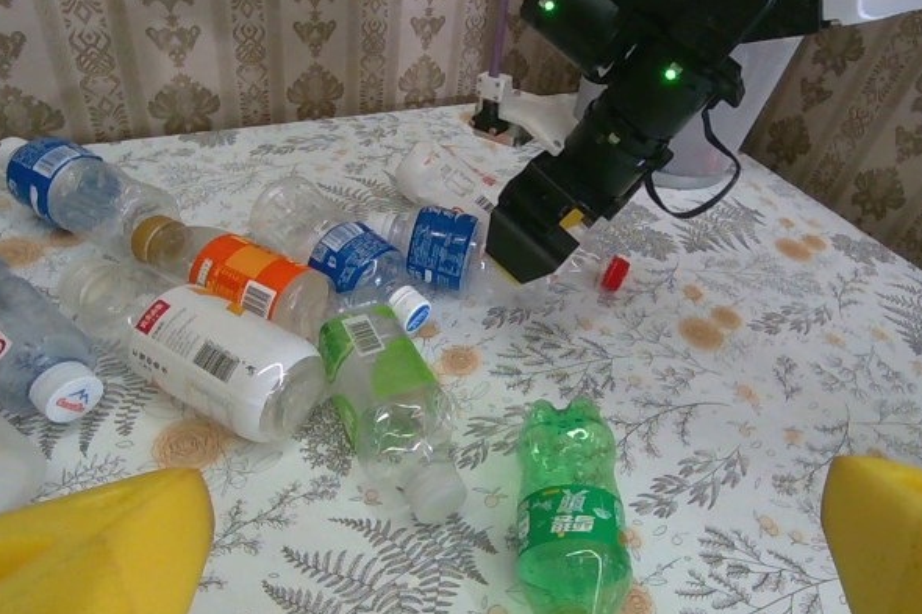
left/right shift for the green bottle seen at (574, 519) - right by 3.6 cm
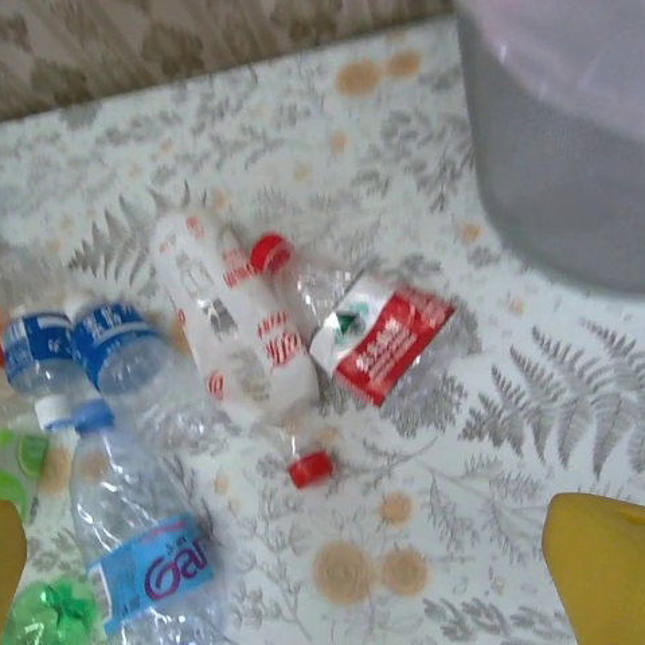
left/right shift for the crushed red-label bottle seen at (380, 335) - right by 6.9 cm
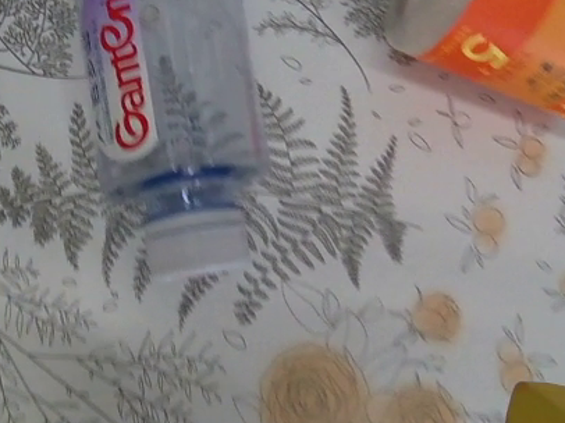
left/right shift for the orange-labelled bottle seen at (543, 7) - right by 9.7 cm
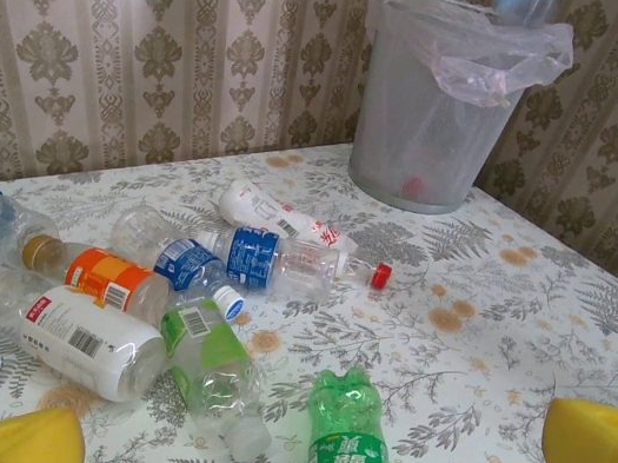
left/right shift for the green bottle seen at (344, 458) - right by 2.8 cm
